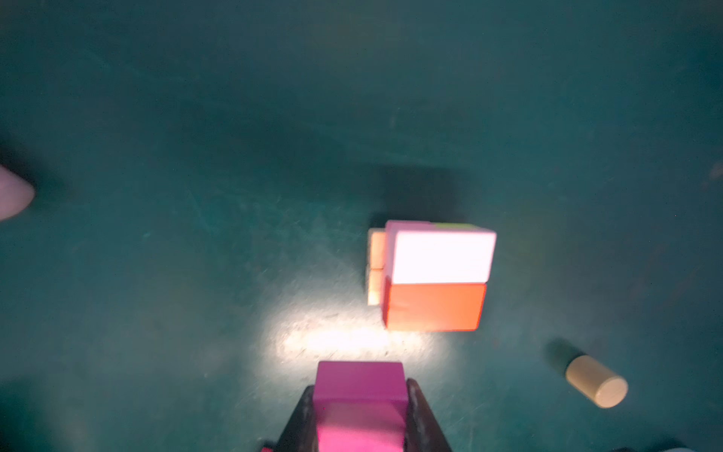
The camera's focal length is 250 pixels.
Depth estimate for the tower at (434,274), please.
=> Roughly 149 millimeters.
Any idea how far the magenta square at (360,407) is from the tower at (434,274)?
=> Looks like 87 millimeters.
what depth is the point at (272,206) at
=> Looks like 172 millimeters.
